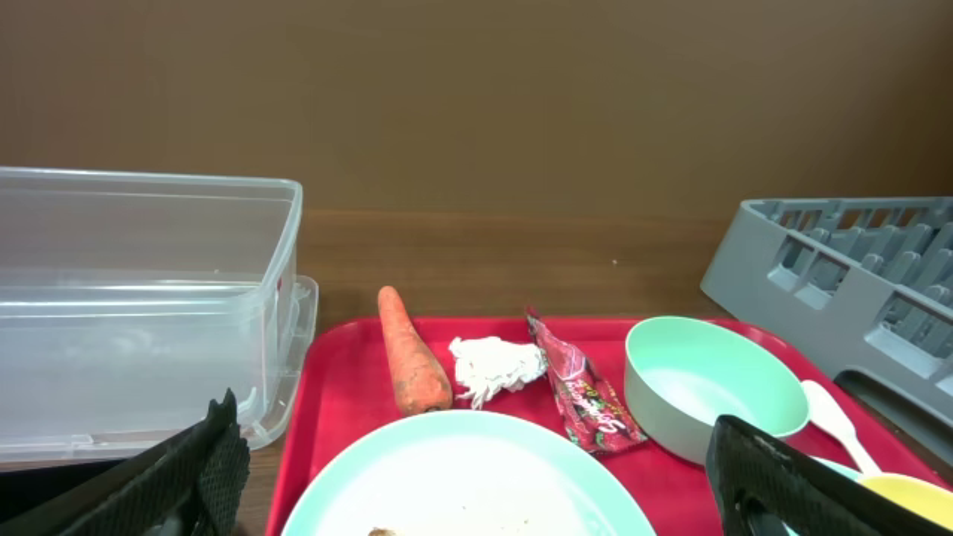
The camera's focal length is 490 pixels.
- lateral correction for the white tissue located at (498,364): right
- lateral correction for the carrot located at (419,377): left
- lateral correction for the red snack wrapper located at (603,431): right
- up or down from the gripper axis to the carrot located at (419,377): down
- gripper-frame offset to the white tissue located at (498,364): 1 cm to the right, 14 cm down, 20 cm forward
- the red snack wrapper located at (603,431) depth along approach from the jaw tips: 17 cm
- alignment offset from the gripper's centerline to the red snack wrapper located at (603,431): 8 cm to the right, 17 cm down
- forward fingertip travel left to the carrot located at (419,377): 18 cm
